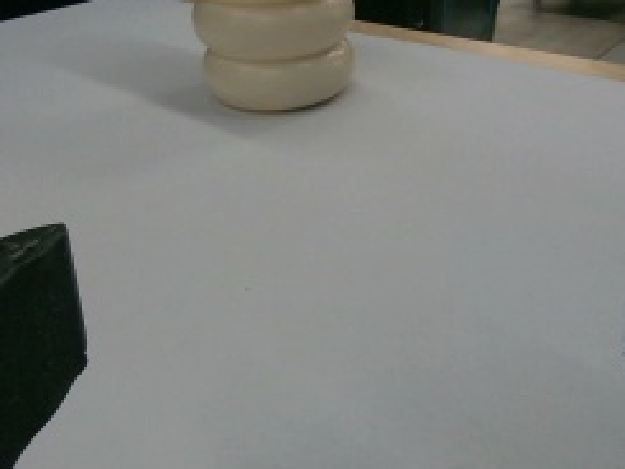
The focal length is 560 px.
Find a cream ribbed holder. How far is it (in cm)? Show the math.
Pixel: (274, 11)
Endpoints: (197, 29), (348, 29)
Apparent size = 348 - 197 = 151 px
Physical size ≈ 9.2 cm
Distance = focal length × physical size / apparent size = 560 × 9.2 / 151 = 34.1 cm
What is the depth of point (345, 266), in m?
0.22
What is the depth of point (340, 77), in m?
0.35
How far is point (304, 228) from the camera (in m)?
0.25
